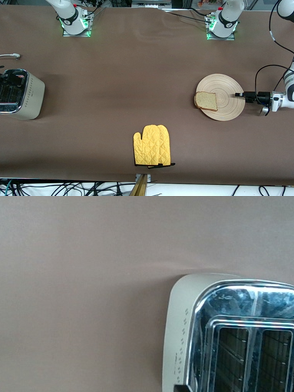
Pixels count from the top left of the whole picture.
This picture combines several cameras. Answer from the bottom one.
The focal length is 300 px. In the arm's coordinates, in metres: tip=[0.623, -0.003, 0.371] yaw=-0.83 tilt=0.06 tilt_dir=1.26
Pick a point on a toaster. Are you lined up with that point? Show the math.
Toaster: pixel (244, 359)
Spot straight below the gripper: (106, 303)
Gap right in the image ≈ 0.174 m
Gap up in the image ≈ -0.050 m
Image right, in the arm's axes = (cos(yaw), sin(yaw)) = (cos(-0.83), sin(-0.83)) = (0.675, -0.738)
Image up, in the arm's axes = (-sin(yaw), cos(yaw)) = (0.738, 0.675)
Move = gap right * image right + gap up * image up = 0.174 * (0.675, -0.738) + (-0.050) * (0.738, 0.675) = (0.081, -0.162) m
Goal = tip + move = (0.623, -0.003) + (0.081, -0.162) = (0.704, -0.165) m
Length of the move = sqrt(0.081^2 + (-0.162)^2) = 0.181 m
Lined up (within 0.02 m)? 0.181 >= 0.02, so no
